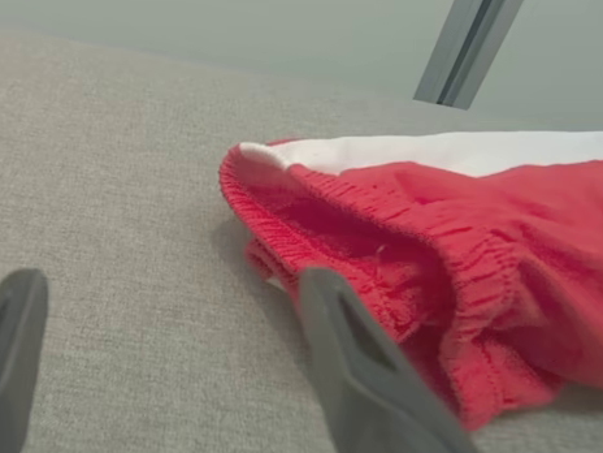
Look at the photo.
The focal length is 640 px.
- Estimate the true distance between point x=166, y=319 and point x=321, y=203. Give it in m.
- 0.063 metres.
- Pick the nearer of point x=486, y=146 and point x=390, y=87.
- Point x=486, y=146.
- Looking at this photo, what's the depth of point x=92, y=337? Give it in m.
- 0.197 metres.
- How much extra distance from the camera does point x=166, y=319 have compared with point x=476, y=247? Give it in m.
- 0.028 metres.
- how about point x=89, y=335, is it farther than 0.1 metres from the camera
Answer yes or no.
- Yes.
